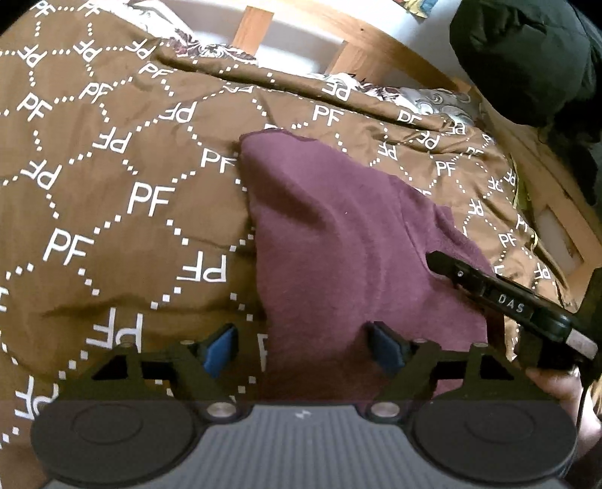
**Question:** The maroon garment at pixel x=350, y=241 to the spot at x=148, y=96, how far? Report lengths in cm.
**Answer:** roughly 23.8 centimeters

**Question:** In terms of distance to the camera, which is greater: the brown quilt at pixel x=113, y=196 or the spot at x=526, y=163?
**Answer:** the spot at x=526, y=163

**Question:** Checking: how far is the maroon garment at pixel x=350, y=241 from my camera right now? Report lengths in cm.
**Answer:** roughly 18.0 centimeters

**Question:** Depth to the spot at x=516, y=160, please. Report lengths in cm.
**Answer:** roughly 45.7 centimeters

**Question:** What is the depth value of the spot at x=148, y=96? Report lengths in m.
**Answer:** roughly 0.208 meters

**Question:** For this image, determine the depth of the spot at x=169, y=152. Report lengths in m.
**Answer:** roughly 0.204 meters

